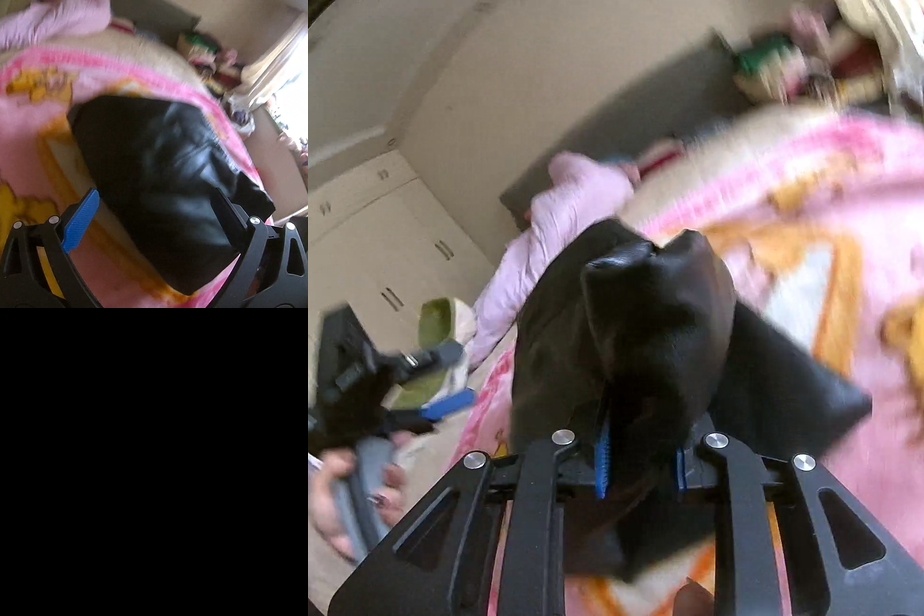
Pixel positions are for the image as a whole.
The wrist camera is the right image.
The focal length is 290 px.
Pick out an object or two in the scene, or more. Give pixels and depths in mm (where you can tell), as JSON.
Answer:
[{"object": "blanket", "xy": [923, 289]}, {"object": "grey headboard", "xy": [623, 118], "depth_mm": 1685}, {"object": "lilac quilt", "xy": [566, 213], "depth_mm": 1016}]

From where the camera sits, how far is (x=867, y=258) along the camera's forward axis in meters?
0.186

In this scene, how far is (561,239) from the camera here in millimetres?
1014

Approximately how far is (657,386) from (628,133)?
204.3 centimetres

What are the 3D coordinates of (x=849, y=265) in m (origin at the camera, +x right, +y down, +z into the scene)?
(0.211, -0.040, 0.200)

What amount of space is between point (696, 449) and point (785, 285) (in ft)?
0.784

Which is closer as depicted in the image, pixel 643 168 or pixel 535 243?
pixel 535 243

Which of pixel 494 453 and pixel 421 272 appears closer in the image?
pixel 494 453

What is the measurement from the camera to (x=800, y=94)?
0.913 metres

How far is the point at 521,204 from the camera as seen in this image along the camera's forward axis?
2249 mm

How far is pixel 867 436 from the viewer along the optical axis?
106 mm

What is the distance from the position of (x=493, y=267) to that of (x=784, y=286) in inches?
122.24

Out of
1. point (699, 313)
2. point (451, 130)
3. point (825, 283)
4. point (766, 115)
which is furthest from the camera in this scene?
point (451, 130)

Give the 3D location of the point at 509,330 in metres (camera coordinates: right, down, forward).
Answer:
(-0.382, 0.080, 1.000)

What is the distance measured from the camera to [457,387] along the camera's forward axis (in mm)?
882

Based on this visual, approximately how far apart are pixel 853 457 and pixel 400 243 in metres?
2.987

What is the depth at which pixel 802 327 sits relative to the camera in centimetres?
20.4

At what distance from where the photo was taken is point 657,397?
0.077 meters
